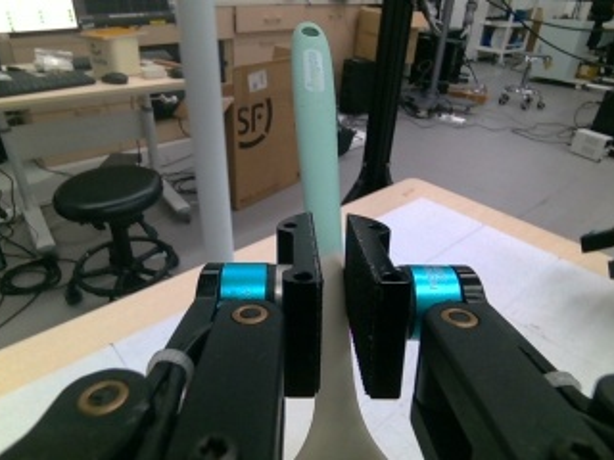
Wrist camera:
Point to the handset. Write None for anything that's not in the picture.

None

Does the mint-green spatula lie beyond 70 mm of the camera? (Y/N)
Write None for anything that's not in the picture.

Y

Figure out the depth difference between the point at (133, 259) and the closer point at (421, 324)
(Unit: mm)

~1359 mm

